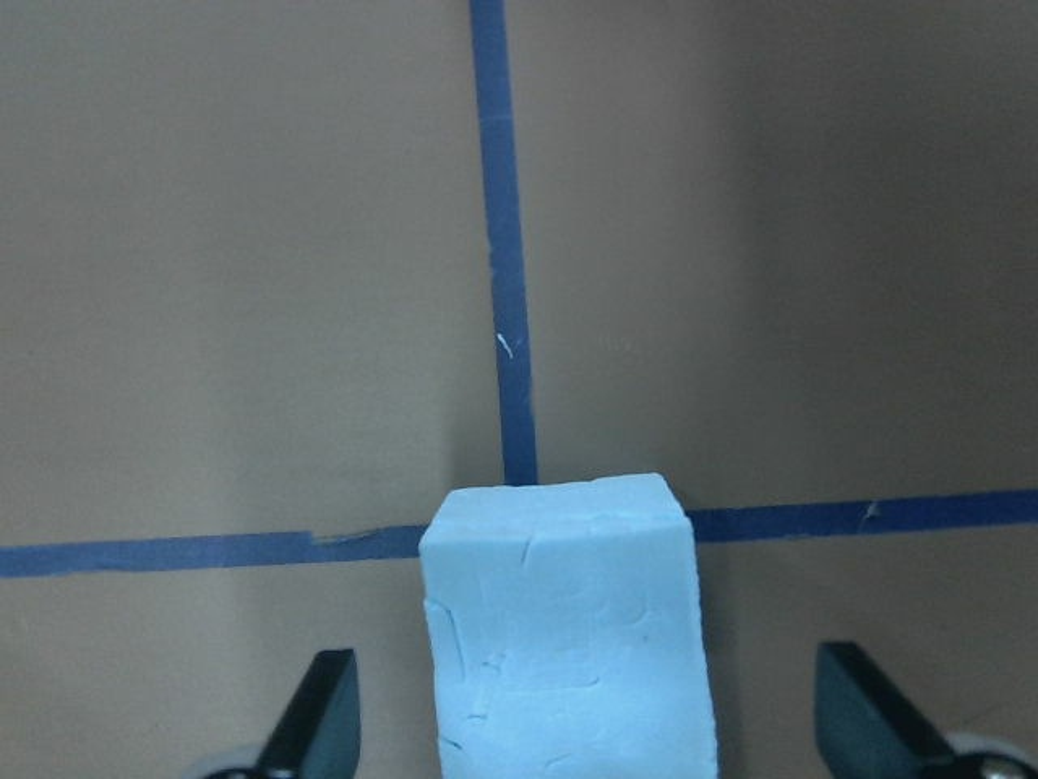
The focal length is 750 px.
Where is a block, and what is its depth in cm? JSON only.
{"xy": [563, 585], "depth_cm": 16.2}
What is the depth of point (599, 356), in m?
0.218
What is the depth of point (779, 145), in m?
0.212
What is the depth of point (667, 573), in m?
0.161
